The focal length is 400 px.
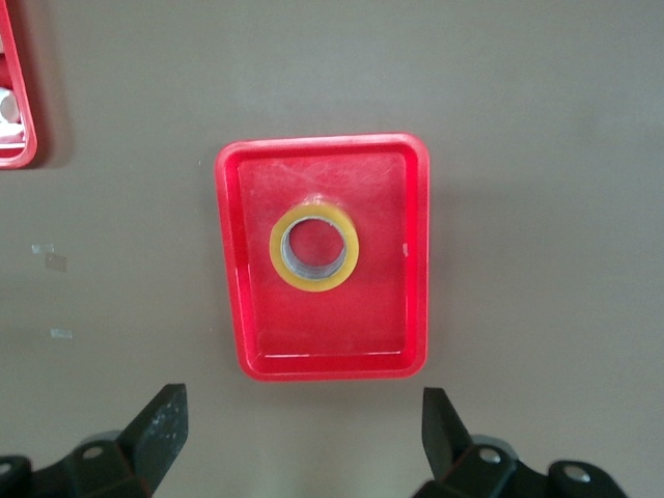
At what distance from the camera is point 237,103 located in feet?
1.668

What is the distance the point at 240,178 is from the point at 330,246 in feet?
0.493

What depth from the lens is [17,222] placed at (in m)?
0.557

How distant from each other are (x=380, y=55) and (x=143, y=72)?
29.7cm

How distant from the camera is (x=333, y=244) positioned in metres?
0.552

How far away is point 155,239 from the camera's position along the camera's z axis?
558 mm

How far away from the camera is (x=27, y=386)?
624mm

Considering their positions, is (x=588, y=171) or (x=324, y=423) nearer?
(x=588, y=171)

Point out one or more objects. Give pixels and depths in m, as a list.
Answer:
- tray (311, 327): 0.585 m

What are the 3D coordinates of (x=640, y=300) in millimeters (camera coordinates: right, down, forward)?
(430, 70, 558)

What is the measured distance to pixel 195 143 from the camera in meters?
0.523

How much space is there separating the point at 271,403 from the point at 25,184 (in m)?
0.467

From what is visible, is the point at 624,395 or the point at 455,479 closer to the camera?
the point at 455,479

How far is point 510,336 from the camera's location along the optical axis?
22.75 inches

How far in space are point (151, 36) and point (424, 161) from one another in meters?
0.370

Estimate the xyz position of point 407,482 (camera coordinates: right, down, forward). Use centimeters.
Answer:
(11.8, 37.8, 64.8)

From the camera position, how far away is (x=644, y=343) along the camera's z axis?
1.885 ft
